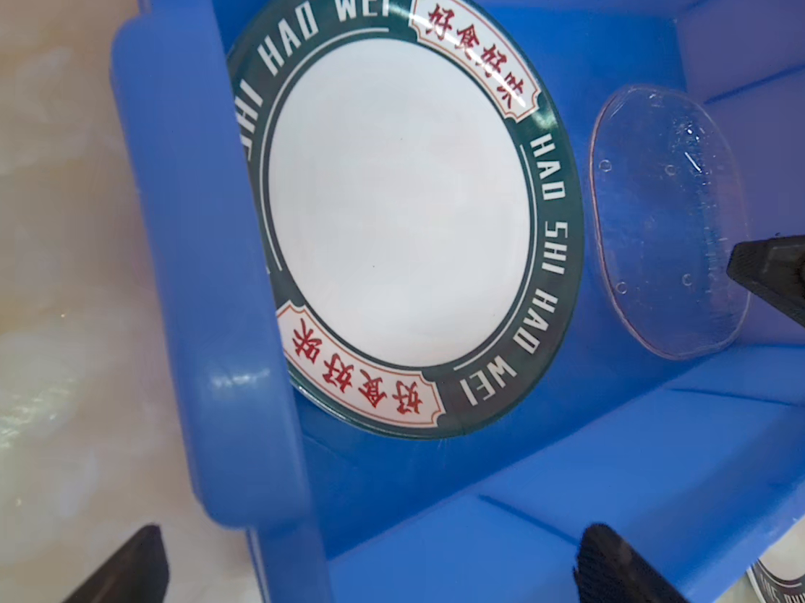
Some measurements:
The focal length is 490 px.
Give the horizontal offset in the image from the fingertips to the green-rimmed plate at x=397, y=212.
Answer:
1.1 cm to the right, approximately.
Give the horizontal offset in the image from the fingertips to the blue bin at x=173, y=222.
Answer:
3.5 cm to the left, approximately.
In the gripper's frame of reference, is the green-rimmed plate at x=397, y=212 up or down from the jaws' axis, and how much?
Answer:
1.5 cm up in the tool frame.
